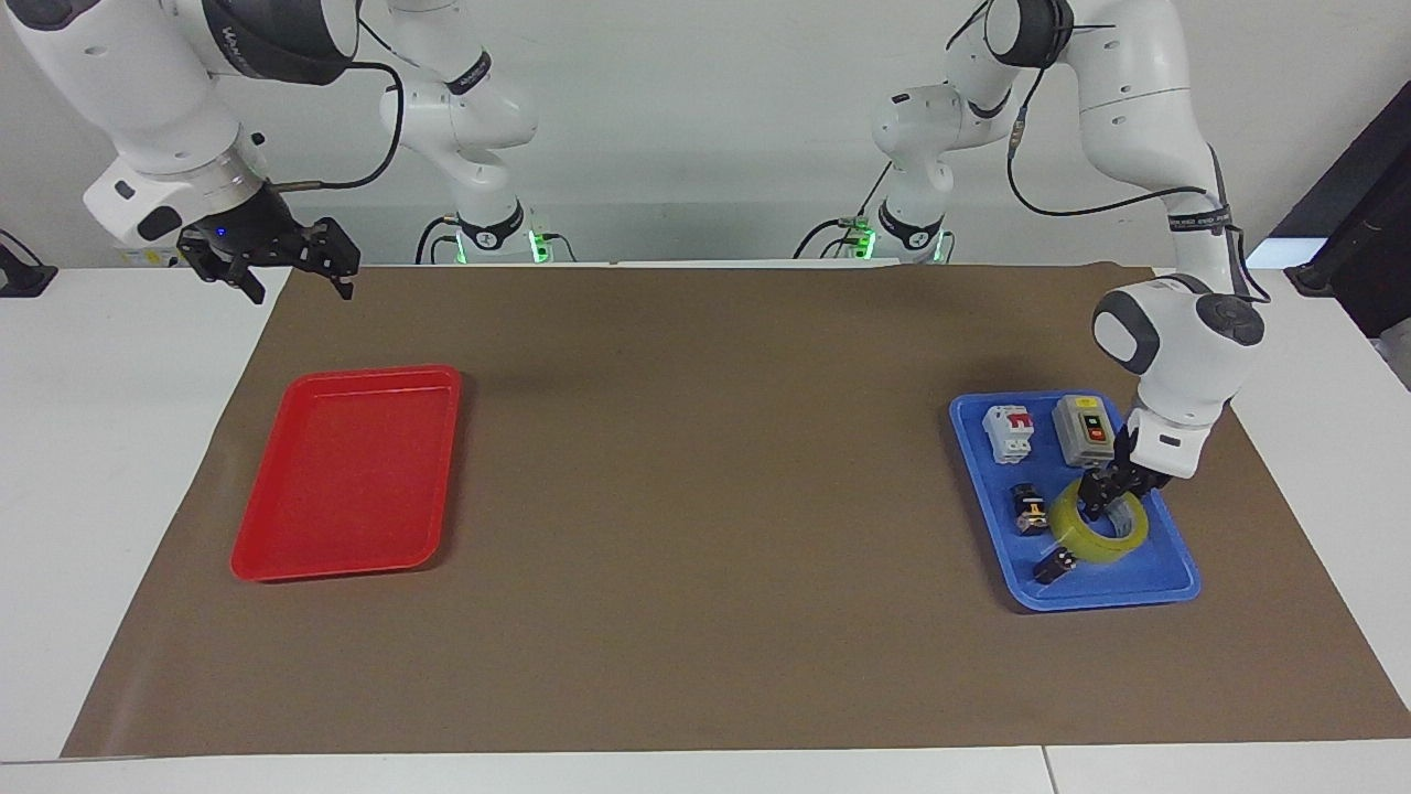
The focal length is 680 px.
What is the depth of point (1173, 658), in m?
0.855
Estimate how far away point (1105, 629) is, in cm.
87.1
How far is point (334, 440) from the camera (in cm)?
101.2
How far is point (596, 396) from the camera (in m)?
1.073
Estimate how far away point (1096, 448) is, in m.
0.975
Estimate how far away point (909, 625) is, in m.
0.869
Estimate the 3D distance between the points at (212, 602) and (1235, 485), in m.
1.427
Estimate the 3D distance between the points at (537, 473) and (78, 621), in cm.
58.5
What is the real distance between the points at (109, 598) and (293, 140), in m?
1.244
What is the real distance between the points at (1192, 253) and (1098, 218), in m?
1.364
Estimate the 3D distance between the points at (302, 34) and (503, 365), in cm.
63.2
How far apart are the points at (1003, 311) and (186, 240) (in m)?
1.151
